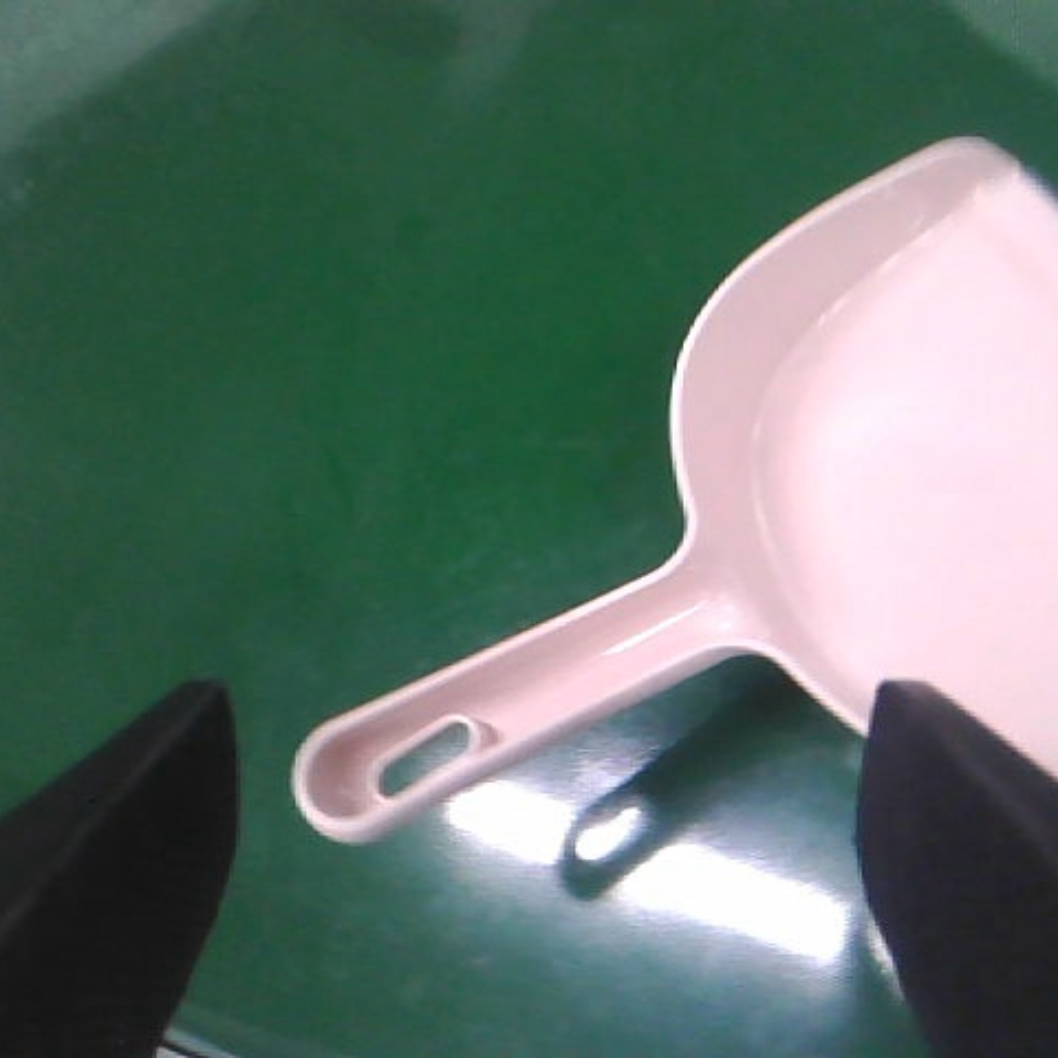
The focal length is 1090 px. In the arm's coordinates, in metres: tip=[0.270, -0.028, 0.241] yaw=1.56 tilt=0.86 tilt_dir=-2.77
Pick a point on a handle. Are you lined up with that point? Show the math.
Handle: pixel (596, 660)
Spot straight below the gripper: (852, 869)
Gap right in the image ≈ -0.053 m
Gap up in the image ≈ 0.049 m
Image right, in the arm's axes = (cos(yaw), sin(yaw)) = (cos(1.56), sin(1.56)) = (0.011, 1.000)
Image up, in the arm's axes = (-sin(yaw), cos(yaw)) = (-1.000, 0.011)
Move = gap right × image right + gap up × image up = -0.053 × (0.011, 1.000) + 0.049 × (-1.000, 0.011) = (-0.050, -0.052) m
Target = tip + move = (0.270, -0.028) + (-0.050, -0.052) = (0.220, -0.080) m
Length of the move = √((-0.050)² + (-0.052)²) = 0.072 m
Lined up (within 0.02 m)? 0.072 ≥ 0.02, so no
